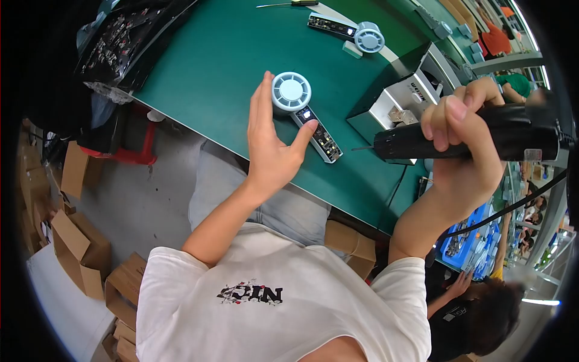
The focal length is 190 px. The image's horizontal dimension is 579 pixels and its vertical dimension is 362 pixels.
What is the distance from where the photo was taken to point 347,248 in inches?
32.22

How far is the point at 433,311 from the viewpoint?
0.514 metres

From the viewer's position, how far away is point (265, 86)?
0.207m

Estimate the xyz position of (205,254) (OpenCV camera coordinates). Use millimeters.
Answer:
(-172, 129, 287)

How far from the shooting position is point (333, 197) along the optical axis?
1.076 ft

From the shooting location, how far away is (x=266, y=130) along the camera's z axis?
0.213m

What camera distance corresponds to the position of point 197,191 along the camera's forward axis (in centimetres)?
49.8

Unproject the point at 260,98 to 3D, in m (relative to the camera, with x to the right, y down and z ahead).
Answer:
(-0.049, -0.106, 0.211)

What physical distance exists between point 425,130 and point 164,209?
1.256 meters

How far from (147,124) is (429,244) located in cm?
122.0

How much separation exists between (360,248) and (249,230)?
642mm

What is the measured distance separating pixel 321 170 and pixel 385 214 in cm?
17.7

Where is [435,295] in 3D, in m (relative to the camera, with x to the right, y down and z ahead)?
(0.609, 0.502, 0.544)

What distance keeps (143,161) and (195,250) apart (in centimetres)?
92.9

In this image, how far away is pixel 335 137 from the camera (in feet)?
1.032

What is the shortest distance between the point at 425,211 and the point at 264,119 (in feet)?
0.787

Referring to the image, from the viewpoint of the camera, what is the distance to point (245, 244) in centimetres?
38.4

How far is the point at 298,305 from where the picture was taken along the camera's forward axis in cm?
21.8
